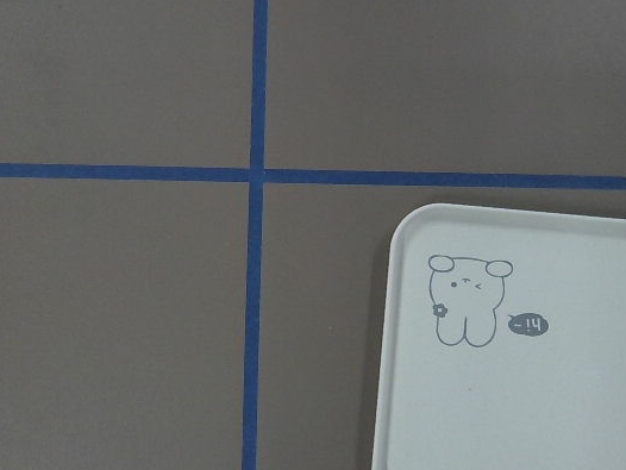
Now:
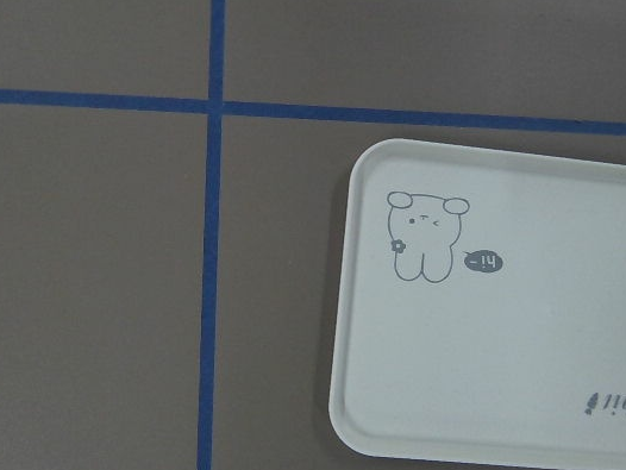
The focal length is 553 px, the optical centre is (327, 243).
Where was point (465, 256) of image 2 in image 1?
[509, 319]
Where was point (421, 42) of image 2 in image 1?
[461, 103]
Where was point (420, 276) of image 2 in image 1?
[463, 341]
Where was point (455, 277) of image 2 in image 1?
[499, 341]
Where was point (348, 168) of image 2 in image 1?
[388, 233]
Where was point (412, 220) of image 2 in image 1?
[454, 284]
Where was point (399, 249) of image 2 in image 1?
[440, 313]
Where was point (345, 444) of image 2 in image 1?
out of view
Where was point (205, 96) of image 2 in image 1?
[246, 165]
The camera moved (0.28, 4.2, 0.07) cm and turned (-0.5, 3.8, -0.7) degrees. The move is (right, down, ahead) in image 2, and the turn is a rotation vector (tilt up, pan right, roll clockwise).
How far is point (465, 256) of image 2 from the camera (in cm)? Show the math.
In image 1: (509, 319)
Lens distortion: small
Corrected for the turn = (509, 319) rotated by (0.5, -3.8, 0.7) degrees = (468, 315)
Disparity in y = 315 - 256 = 59 px
Pixels from centre = 315 - 243 = 72 px
Depth = (focal length × move down - pixels from centre × move ahead) / disparity = (553 × 4.2 - 72 × 0.07) / 59 = (2322.6 - 5.04) / 59 = 2317.56 / 59 = 39.3 cm
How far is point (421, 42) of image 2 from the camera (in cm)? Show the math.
In image 1: (461, 103)
Lens distortion: small
Corrected for the turn = (461, 103) rotated by (0.5, -3.8, 0.7) degrees = (425, 101)
Disparity in y = 101 - 42 = 59 px
Pixels from centre = 101 - 243 = -142 px
Depth = (focal length × move down - pixels from centre × move ahead) / disparity = (553 × 4.2 - (-142) × 0.07) / 59 = (2322.6 - (-9.94)) / 59 = 2332.54 / 59 = 39.5 cm
